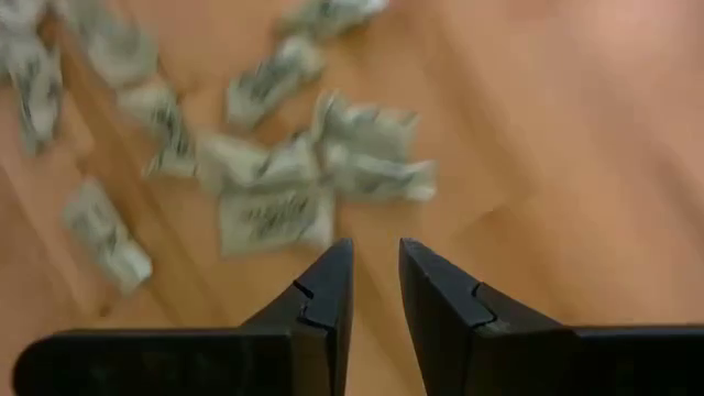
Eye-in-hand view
Prompt: How far is the crinkled packet at <267, 84> from where the picture was taken? Answer in a sentence.
Response: The estimated depth of the crinkled packet at <267, 84> from the camera is 18.4 cm.

Prompt: Report the horizontal and vertical correction that brings the gripper in line with the crinkled packet at <267, 84>. Answer in a sentence.
Response: In its own frame, the gripper should go toward the crinkled packet at <267, 84> by 5.3 cm to the left and 4.5 cm up.

